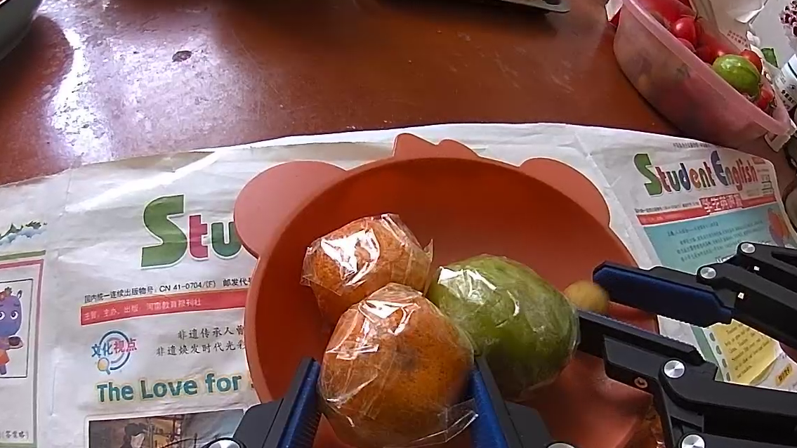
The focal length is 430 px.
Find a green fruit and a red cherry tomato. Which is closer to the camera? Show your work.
Green fruit: pixel (517, 321), depth ≈ 12.5 cm
Red cherry tomato: pixel (685, 30), depth ≈ 30.7 cm
Comparison: 12.5 < 30.7
Answer: green fruit
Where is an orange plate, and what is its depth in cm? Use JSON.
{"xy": [537, 213], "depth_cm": 18.3}
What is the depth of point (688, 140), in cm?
26.6
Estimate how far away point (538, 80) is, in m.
0.276
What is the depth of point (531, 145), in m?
0.229
